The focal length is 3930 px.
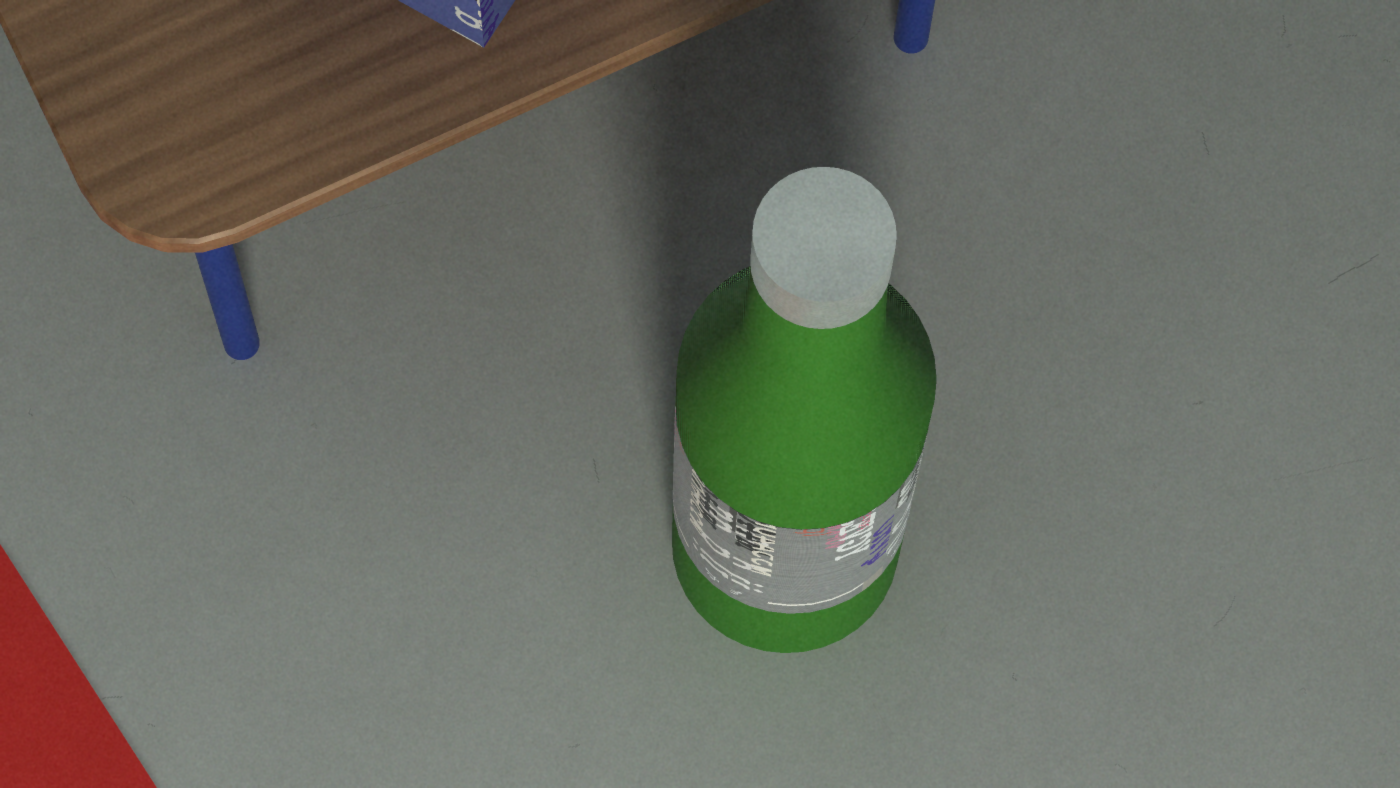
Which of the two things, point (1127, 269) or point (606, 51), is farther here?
point (1127, 269)

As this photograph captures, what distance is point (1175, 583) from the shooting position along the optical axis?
103.4 cm

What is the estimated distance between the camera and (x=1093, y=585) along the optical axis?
1.03 meters

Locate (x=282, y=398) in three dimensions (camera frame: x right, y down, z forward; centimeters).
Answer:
(-11.1, 0.1, 104.6)

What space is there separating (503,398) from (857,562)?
13.3cm

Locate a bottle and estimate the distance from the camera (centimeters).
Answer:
(800, 422), 87.2 centimeters

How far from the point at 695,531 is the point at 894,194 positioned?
0.14 metres

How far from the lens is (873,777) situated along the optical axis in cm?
101.6

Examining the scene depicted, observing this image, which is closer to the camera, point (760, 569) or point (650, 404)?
point (760, 569)

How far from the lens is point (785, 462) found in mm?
884

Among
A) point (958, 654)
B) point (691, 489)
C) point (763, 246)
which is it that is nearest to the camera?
point (763, 246)

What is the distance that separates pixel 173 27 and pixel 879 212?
212 mm

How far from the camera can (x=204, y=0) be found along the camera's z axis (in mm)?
945

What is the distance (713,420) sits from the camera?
0.89m

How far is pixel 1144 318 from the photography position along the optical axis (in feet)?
3.47

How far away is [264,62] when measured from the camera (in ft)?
3.09

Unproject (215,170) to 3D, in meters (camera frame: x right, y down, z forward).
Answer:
(-0.115, -0.053, 0.932)

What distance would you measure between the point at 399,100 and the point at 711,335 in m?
0.11
